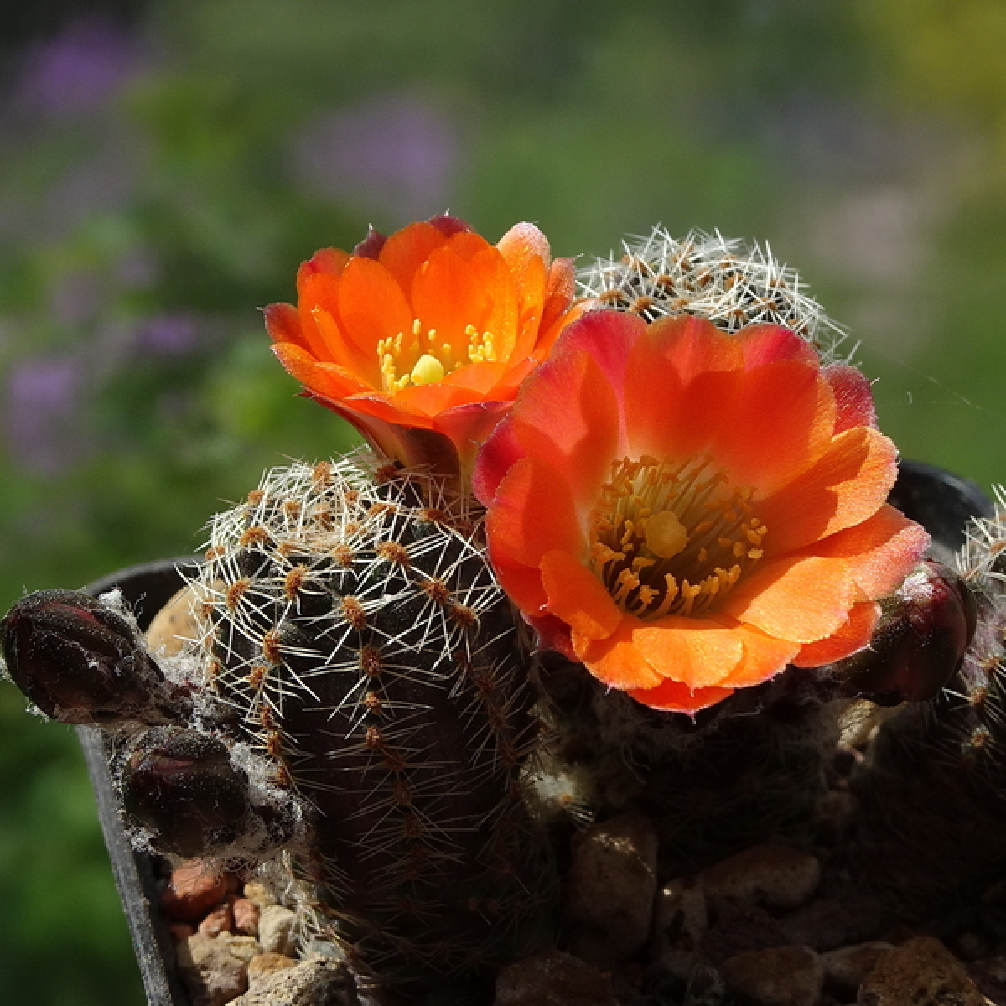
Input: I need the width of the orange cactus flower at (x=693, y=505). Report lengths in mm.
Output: Just about 35mm.
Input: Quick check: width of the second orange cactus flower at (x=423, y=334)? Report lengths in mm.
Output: 25mm or so.
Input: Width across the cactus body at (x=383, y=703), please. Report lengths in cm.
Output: Approximately 2.3cm.
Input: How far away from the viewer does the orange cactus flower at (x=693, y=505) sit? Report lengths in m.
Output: It's roughly 0.163m from the lens.
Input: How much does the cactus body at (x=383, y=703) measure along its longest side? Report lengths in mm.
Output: Around 44mm long.
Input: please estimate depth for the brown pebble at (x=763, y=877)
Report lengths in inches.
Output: I'd estimate 7.3in.
